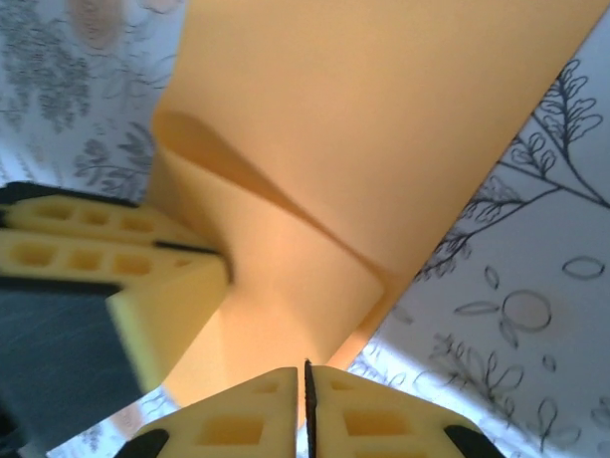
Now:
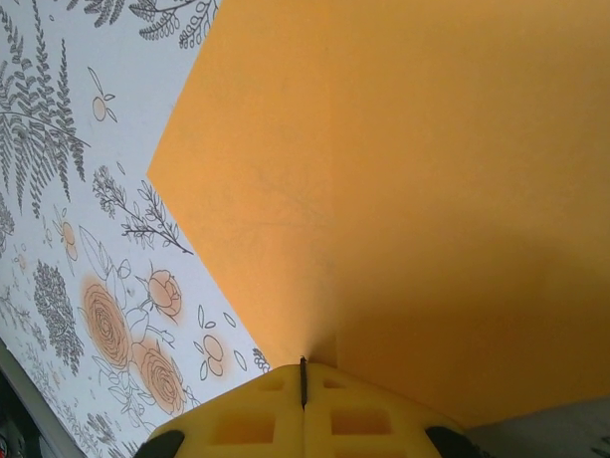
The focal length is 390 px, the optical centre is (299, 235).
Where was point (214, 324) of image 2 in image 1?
hidden
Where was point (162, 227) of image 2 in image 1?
hidden
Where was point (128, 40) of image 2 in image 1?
hidden
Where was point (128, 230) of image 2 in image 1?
hidden
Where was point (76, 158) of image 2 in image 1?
hidden
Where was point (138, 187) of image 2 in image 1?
hidden
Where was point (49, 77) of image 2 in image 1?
hidden
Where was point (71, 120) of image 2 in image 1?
hidden
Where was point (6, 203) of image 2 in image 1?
hidden
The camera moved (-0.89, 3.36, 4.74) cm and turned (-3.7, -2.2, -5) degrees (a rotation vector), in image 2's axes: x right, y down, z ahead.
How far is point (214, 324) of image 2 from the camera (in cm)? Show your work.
Same point in image 1: hidden, so can't triangulate
Depth by eye ≈ 11.5 cm
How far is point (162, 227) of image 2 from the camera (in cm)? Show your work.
Same point in image 1: hidden, so can't triangulate
Depth by eye ≈ 12.1 cm
